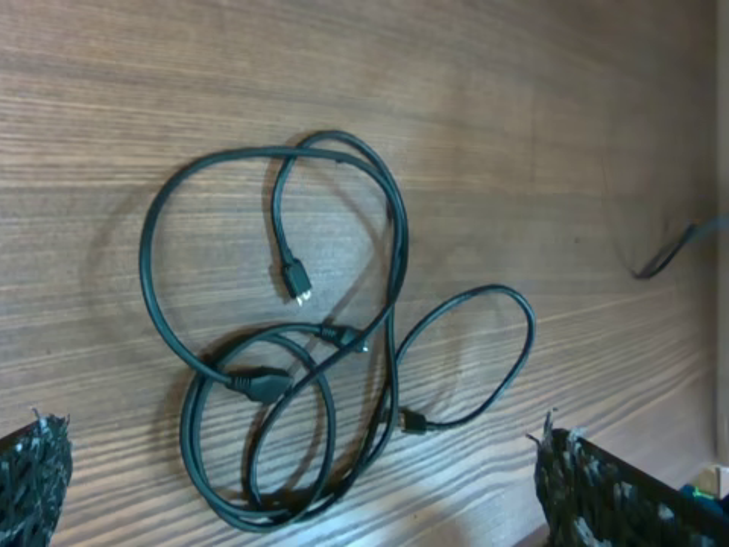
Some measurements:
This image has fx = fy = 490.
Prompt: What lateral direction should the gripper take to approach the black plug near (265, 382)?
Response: Left

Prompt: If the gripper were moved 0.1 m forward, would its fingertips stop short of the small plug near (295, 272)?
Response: Yes

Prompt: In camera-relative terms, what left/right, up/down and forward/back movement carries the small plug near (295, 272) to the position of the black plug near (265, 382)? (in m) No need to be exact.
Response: 0.02 m left, then 0.06 m down, then 0.03 m back

